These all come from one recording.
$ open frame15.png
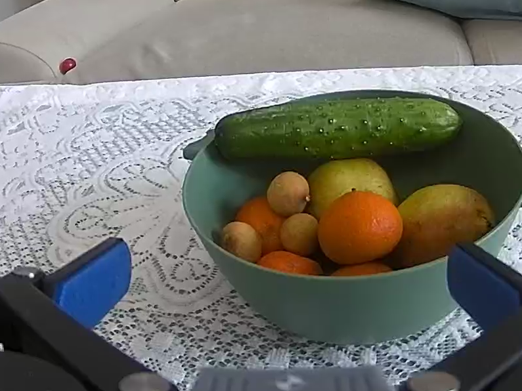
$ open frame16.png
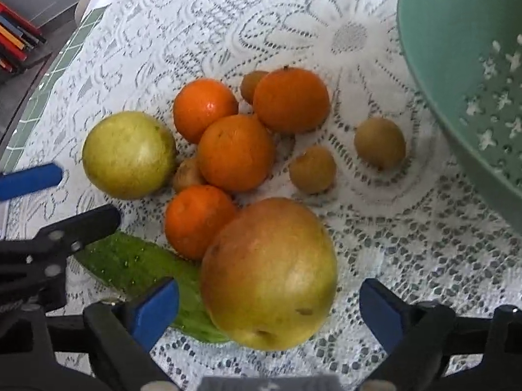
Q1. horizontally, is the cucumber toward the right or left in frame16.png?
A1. Left.

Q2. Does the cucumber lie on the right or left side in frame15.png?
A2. Right.

